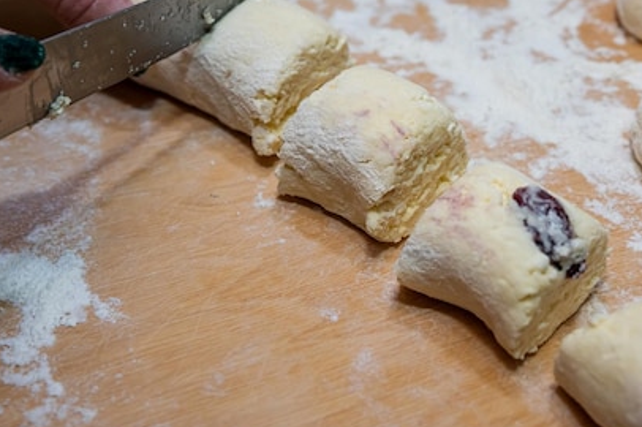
Query: Estimate depth: the dough piece with berry near (505,255).
A: 253mm
B: 78mm
C: 141mm
D: 44mm
Result: A
Query: Before the grasp: does the dough piece with berry near (505,255) fit within a 20mm grip aperture?
A: Yes
B: No
Result: B
